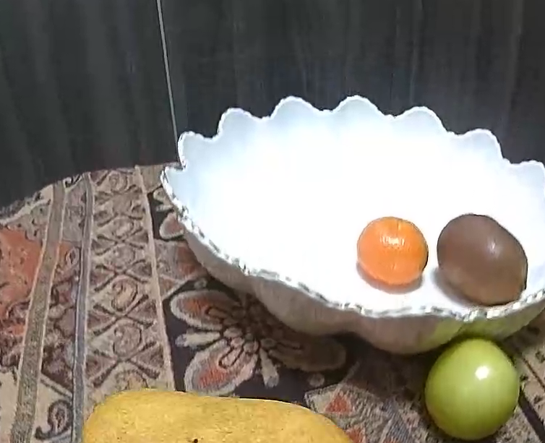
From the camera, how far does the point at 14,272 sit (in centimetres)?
29.7

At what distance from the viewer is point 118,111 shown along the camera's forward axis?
704mm

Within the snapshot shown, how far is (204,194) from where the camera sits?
0.31 m

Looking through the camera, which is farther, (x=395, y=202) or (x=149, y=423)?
(x=395, y=202)

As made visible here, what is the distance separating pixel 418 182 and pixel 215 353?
9.48 inches

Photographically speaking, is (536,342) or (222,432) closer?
(222,432)

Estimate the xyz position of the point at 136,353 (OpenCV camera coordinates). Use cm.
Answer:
(-7.6, 7.2, 23.3)

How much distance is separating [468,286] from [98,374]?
21.9cm

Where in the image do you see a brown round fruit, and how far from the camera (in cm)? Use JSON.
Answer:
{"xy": [481, 259], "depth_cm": 24.1}

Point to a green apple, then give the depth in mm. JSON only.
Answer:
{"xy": [472, 389], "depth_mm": 174}

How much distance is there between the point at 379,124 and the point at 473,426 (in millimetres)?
290

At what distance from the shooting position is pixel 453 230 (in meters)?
0.26

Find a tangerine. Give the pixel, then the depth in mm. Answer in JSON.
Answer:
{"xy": [392, 251], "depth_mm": 261}

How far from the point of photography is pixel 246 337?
0.808 feet

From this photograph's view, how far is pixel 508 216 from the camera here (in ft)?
1.03

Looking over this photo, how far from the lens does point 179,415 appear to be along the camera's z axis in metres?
0.09

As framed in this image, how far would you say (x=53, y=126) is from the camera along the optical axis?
683mm

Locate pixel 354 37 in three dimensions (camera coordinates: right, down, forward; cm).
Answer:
(14.8, -33.1, 73.2)

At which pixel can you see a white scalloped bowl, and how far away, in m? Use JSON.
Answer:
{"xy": [257, 186], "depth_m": 0.360}

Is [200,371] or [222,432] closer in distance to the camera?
[222,432]

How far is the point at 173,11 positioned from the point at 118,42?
3.84 inches
